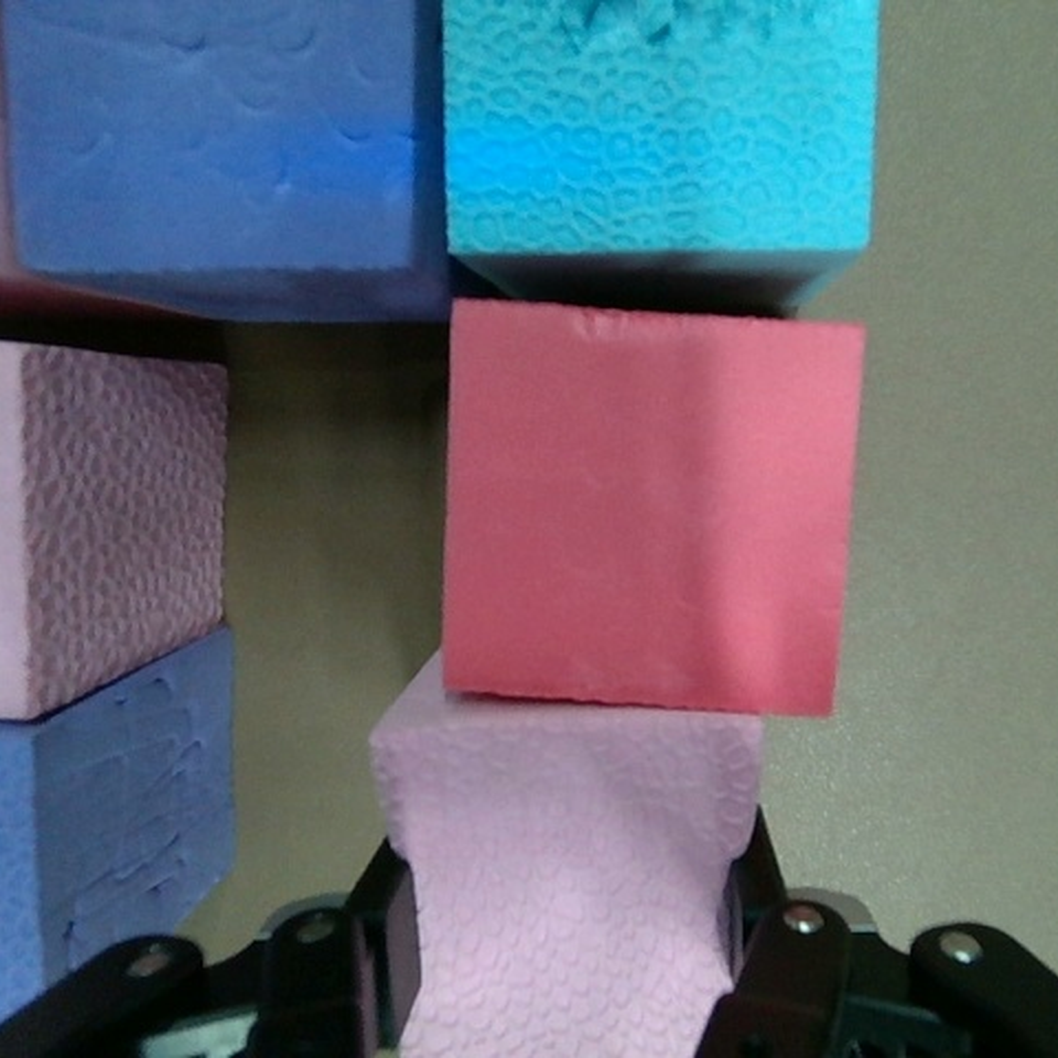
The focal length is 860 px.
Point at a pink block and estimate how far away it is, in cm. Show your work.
Location: (571, 836)
Endpoints: (404, 857), (735, 857)
Apparent span = 735 - 404 = 331 px
True span ≈ 5.1 cm
Depth = focal length * true span / apparent span = 860 * 5.1 / 331 = 13.3 cm
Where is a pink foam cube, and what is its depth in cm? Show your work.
Location: (649, 463)
Endpoints: (448, 495), (850, 521)
Apparent span = sqrt((850 - 448)^2 + (521 - 495)^2) = 403 px
True span ≈ 5.9 cm
Depth = focal length * true span / apparent span = 860 * 5.9 / 403 = 12.6 cm
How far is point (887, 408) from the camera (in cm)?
18.3
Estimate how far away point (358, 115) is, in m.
0.120
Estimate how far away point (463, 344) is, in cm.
12.3
